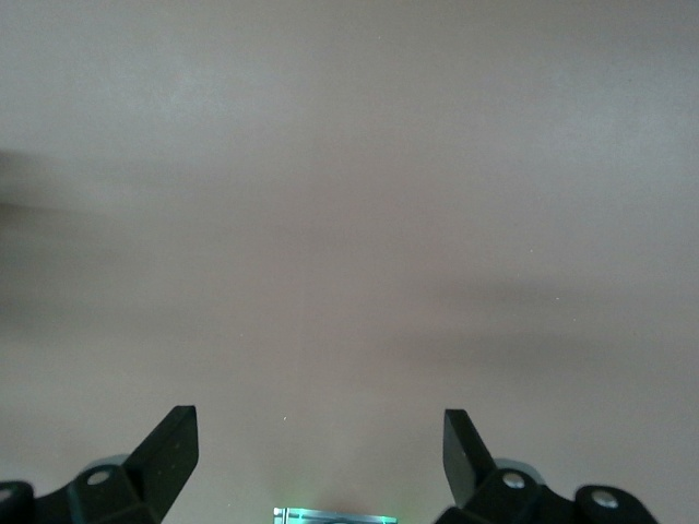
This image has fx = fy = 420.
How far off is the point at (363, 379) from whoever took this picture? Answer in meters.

approx. 0.611 meters

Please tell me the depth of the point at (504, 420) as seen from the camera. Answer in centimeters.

approx. 62.4 centimeters

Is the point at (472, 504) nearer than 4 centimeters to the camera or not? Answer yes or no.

no

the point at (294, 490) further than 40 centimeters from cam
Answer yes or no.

yes

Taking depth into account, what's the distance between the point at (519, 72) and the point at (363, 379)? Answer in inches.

approx. 18.0 inches

